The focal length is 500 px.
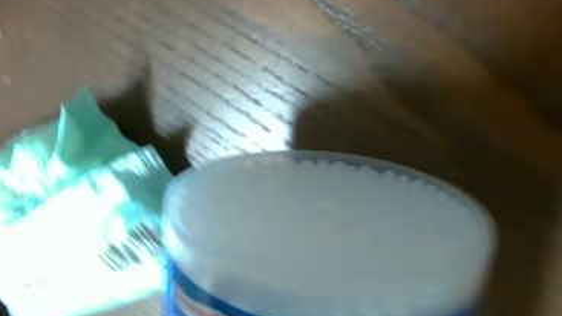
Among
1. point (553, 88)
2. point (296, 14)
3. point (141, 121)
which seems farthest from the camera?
point (141, 121)

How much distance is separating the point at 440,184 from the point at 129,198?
9.8cm

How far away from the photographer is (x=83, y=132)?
164 millimetres

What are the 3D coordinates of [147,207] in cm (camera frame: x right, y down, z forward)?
(-4.5, 1.7, 16.6)

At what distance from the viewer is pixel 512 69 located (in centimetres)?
13.0

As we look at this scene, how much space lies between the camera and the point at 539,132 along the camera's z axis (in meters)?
0.13

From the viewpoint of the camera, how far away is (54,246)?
17.6 cm

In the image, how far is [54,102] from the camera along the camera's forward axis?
194 mm

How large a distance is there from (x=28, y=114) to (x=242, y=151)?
0.312 feet

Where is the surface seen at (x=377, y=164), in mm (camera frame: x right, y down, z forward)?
(29, 2, 151)

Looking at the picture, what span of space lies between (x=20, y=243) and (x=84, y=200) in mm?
42

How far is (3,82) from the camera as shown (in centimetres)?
20.1

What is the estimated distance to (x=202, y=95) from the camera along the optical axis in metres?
0.17

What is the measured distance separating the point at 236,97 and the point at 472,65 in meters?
0.07

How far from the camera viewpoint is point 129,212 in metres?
0.16

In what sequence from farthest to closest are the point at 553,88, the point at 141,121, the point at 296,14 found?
the point at 141,121 > the point at 296,14 > the point at 553,88

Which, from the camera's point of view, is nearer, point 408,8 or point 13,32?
point 408,8

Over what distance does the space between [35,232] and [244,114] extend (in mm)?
87

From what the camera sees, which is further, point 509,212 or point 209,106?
point 209,106

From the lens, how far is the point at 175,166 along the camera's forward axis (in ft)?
0.59

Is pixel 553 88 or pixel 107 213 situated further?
pixel 107 213

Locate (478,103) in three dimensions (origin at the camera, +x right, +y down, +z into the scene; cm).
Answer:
(5.4, -1.5, 13.6)

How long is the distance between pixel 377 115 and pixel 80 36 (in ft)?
0.36
